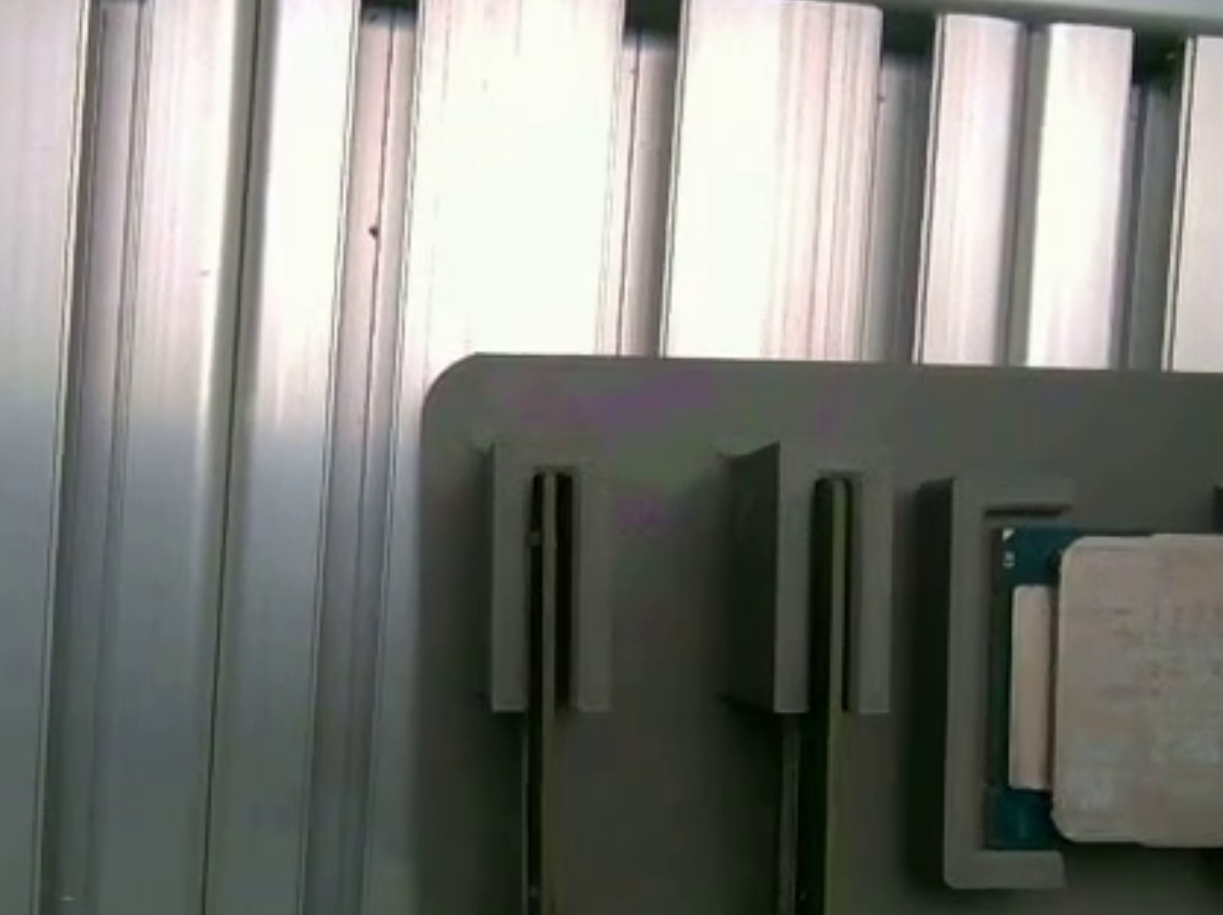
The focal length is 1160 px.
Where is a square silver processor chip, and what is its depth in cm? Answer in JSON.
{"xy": [1195, 719], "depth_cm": 15.9}
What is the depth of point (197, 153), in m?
0.173
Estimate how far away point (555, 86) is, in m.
0.175
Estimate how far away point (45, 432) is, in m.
0.172
